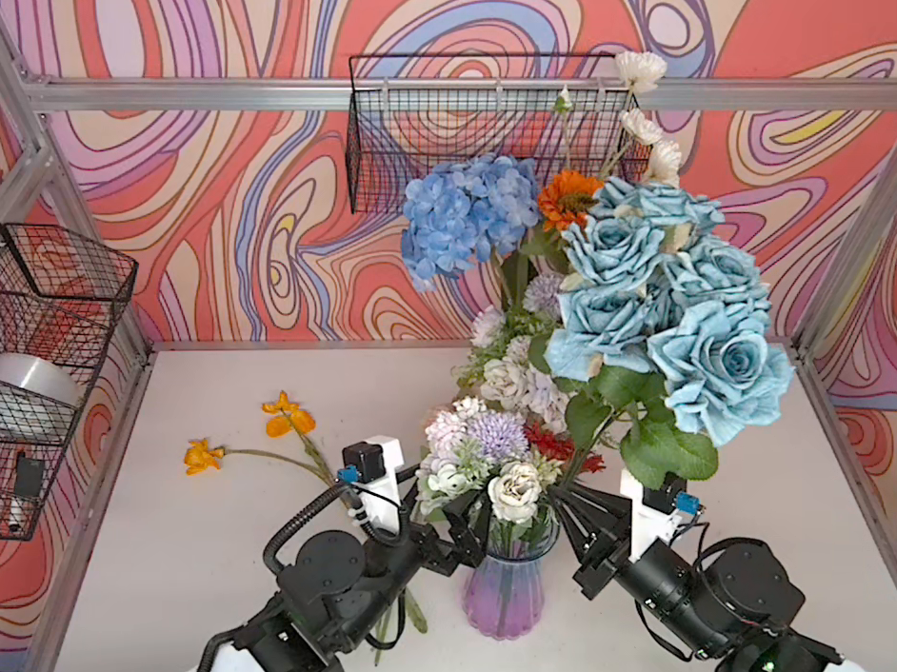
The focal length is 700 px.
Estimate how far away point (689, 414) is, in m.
0.450
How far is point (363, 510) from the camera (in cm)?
63.2
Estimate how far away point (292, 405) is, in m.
1.112
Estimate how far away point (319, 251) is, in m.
1.143
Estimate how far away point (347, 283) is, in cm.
118.9
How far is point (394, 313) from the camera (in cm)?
123.9
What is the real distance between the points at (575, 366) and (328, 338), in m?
0.814
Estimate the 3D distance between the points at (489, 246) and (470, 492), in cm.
26.1
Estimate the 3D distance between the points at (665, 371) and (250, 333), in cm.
95.8
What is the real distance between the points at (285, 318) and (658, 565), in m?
0.831
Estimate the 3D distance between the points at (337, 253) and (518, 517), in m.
0.638
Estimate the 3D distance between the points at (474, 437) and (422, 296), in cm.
58.1
